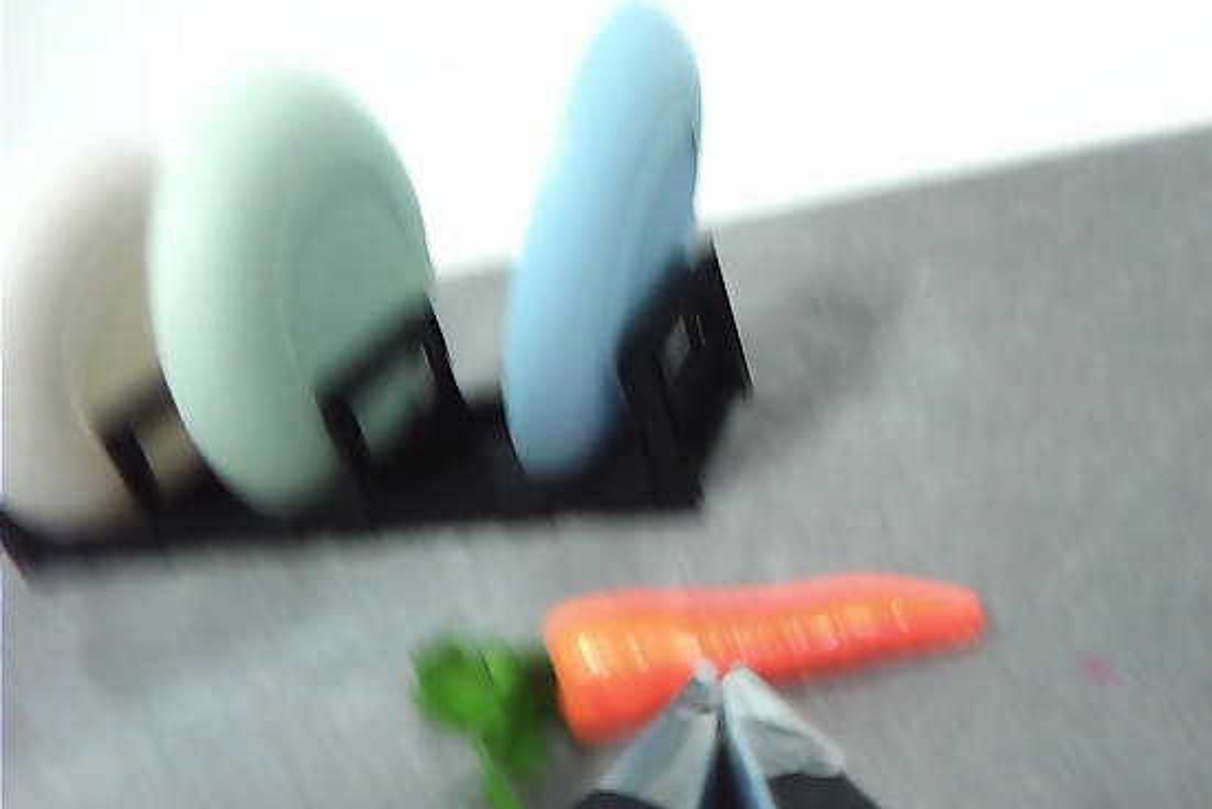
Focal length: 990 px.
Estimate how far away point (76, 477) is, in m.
0.493
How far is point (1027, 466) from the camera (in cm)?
39.2
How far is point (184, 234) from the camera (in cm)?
38.1
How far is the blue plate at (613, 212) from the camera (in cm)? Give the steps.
Real size: about 18.5 cm
Edges: (533, 477), (676, 29)
Size in the image = sqrt((676 - 533)^2 + (477 - 29)^2) = 470 px
Depth = focal length * real size / size in the image = 990 * 18.5 / 470 = 39.0 cm
